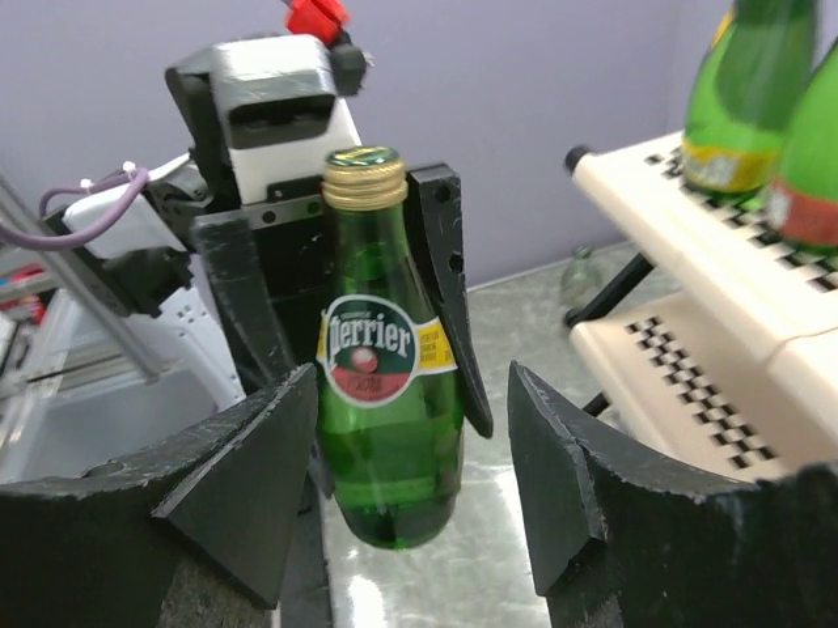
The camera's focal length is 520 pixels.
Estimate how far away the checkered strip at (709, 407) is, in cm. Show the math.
Actual span ≈ 17.9 cm
Edges: (637, 322), (757, 462)
Span in pixels = sqrt((757 - 637)^2 + (462 - 322)^2) = 184 px
Distance = focal length * actual span / span in pixels = 520 * 17.9 / 184 = 50.6 cm
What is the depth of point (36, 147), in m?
0.679
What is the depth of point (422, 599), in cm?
61.3
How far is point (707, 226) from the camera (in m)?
0.351
